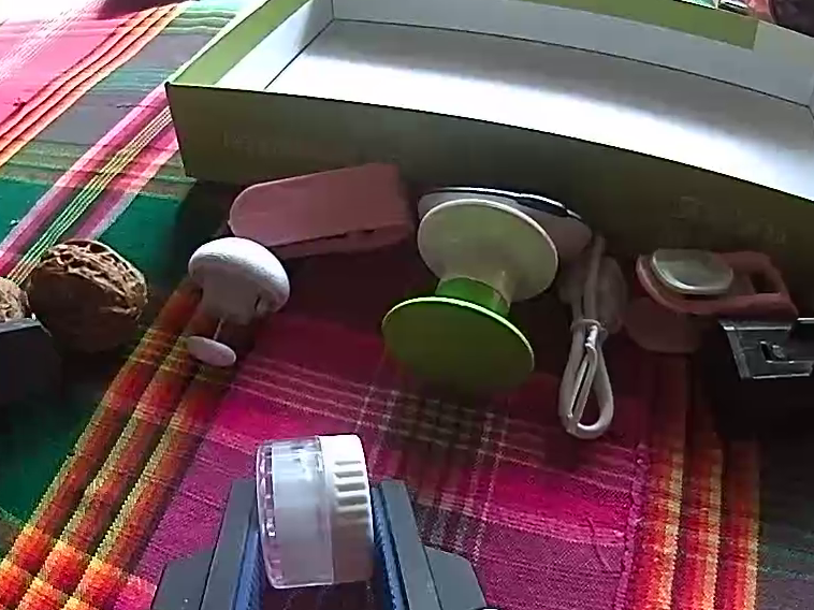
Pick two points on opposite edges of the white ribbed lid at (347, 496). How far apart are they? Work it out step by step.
Actual size: about 2.5 cm
Edges: (341, 435), (356, 582)
Size in the image = sqrt((356 - 341)^2 + (582 - 435)^2) = 148 px
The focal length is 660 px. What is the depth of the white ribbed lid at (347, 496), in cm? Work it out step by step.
Distance from the camera = focal length * actual size / size in the image = 660 * 2.5 / 148 = 11.1 cm
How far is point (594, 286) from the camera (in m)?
0.150
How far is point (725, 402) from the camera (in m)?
0.132
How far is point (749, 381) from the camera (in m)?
0.123
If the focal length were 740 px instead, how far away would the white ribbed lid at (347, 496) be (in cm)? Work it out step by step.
Distance from the camera = focal length * actual size / size in the image = 740 * 2.5 / 148 = 12.5 cm
